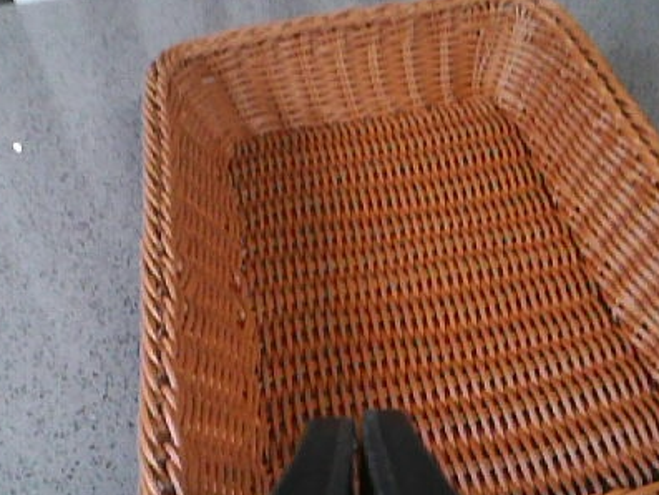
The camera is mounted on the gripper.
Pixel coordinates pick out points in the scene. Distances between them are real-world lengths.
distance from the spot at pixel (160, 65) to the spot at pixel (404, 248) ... 170 millimetres
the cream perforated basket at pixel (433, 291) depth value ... not in the image
